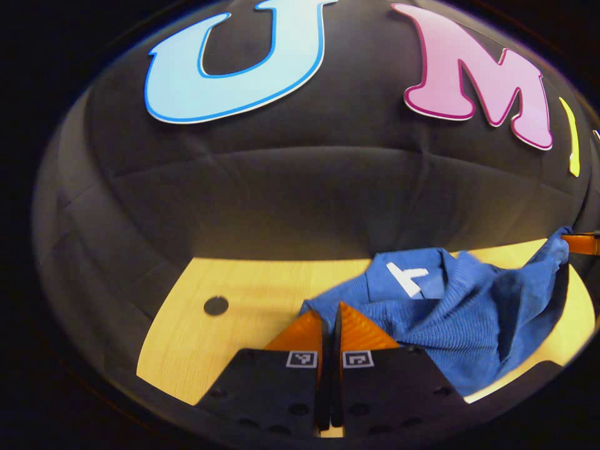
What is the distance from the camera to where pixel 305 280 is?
36.2 centimetres

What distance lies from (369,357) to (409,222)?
0.28m

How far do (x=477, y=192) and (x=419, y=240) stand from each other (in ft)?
0.48

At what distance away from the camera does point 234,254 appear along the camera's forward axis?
1.194 ft

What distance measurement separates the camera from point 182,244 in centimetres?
36.0

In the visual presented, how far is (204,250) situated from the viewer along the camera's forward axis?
366mm

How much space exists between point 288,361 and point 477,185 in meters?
0.36

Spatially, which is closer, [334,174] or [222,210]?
[334,174]

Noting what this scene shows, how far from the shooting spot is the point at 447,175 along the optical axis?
225mm

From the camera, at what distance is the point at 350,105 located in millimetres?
188

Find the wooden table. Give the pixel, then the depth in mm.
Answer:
[230, 331], 282 mm

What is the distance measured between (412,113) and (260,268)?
1.341 ft

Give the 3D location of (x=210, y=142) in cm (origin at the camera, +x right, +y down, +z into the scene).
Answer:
(-12.3, -12.5, 22.9)

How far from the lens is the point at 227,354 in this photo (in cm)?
23.9

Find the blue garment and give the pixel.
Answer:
[462, 312]

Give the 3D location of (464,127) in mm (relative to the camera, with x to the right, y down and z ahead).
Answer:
(216, -158, 170)

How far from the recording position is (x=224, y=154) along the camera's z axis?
23.9 centimetres

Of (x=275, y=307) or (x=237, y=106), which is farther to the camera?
(x=275, y=307)
